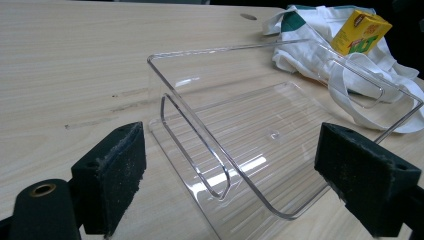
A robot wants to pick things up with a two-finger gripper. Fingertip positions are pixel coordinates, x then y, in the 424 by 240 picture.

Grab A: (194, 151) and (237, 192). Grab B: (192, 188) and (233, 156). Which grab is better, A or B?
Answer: B

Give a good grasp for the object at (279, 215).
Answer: [[170, 165], [249, 169]]

